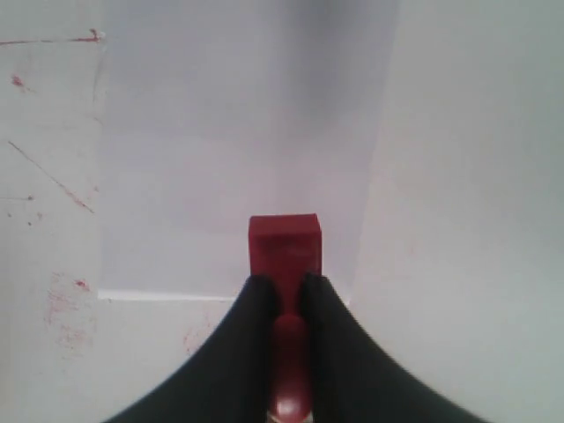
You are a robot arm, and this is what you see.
- Are the camera and the sheet near [229, 132] less than 10 in apart? Yes or no? If something is missing from the image, reply 'can't see it'.
- yes
- Camera-to-pixel [552, 188] range? (in inches) Tell me briefly.
- Pixel [552, 188] has a depth from the camera of 7.0 in.
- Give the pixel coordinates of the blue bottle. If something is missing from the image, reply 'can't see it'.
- can't see it
